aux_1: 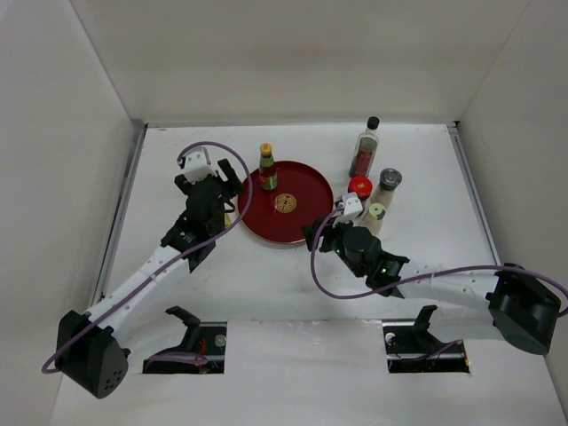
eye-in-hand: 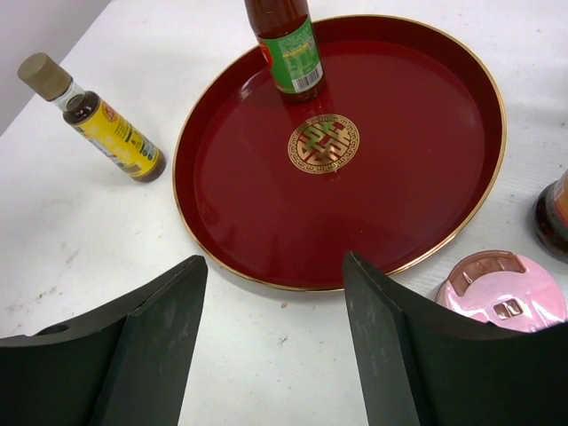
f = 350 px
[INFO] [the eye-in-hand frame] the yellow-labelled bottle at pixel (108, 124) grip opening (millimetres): 36
